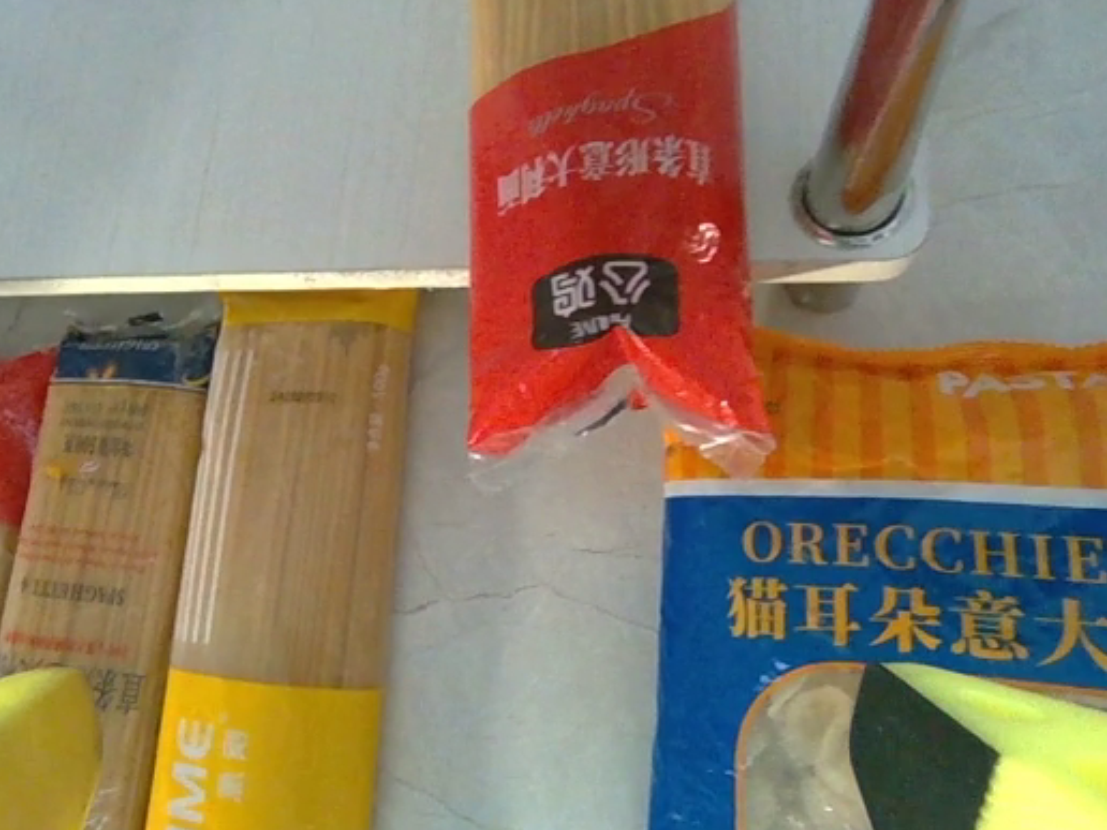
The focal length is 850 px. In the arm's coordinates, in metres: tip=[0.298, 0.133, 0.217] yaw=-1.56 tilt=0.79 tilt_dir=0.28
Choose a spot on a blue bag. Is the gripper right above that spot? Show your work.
Blue bag: pixel (794, 616)
Going straight down, the gripper lands at: (633, 672)
Offset right in the picture ≈ 0.048 m
Offset up in the picture ≈ 0.015 m
Picture right, in the arm's axes = (cos(yaw), sin(yaw)) = (cos(-1.56), sin(-1.56)) = (0.011, -1.000)
Picture up, in the arm's axes = (-sin(yaw), cos(yaw)) = (1.000, 0.011)
Move = offset right * picture right + offset up * picture up = 0.048 * (0.011, -1.000) + 0.015 * (1.000, 0.011) = (0.016, -0.048) m
Goal = tip + move = (0.298, 0.133) + (0.016, -0.048) = (0.314, 0.085) m
Length of the move = sqrt(0.016^2 + (-0.048)^2) = 0.051 m
Lined up (within 0.02 m)? 0.051 >= 0.02, so no
